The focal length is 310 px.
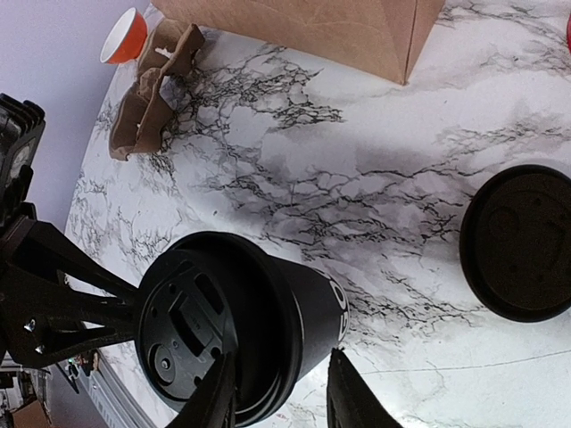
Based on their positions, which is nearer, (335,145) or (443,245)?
(443,245)

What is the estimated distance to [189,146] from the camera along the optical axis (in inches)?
13.01

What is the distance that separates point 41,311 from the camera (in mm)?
111

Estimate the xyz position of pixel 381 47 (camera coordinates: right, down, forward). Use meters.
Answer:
(0.065, -0.104, 0.169)

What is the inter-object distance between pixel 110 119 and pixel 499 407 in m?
0.652

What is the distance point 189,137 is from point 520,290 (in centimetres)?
33.4

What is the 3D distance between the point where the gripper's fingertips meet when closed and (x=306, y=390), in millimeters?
139

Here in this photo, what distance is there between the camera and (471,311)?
15.4 centimetres

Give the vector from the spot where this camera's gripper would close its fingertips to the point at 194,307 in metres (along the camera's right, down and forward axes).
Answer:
(-0.034, -0.015, 0.019)

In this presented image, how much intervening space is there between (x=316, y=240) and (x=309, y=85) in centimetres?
13.3

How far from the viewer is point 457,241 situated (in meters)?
0.167

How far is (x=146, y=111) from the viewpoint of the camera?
31.9cm

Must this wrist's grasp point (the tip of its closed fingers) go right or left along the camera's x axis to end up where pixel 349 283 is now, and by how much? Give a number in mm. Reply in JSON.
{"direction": "right", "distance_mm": 47}

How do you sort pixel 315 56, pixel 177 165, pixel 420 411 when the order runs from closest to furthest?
1. pixel 420 411
2. pixel 315 56
3. pixel 177 165

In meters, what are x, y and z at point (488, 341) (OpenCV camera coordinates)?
(0.126, 0.078, 0.144)

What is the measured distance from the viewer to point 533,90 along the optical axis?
0.146 metres

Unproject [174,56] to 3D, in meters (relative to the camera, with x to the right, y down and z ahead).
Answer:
(-0.122, -0.183, 0.318)

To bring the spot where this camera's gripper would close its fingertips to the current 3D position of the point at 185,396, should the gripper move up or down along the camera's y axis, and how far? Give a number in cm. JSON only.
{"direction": "down", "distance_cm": 2.5}

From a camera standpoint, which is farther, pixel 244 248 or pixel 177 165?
pixel 177 165

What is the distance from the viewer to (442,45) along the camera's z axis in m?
0.188

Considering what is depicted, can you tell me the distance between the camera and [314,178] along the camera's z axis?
0.233 meters

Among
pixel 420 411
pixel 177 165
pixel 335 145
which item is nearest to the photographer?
pixel 420 411

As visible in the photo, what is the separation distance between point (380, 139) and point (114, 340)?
214 millimetres

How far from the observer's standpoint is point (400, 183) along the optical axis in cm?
19.5

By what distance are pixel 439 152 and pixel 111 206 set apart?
43.5 centimetres

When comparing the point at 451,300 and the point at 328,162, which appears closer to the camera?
the point at 451,300

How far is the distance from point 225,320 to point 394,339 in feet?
0.427
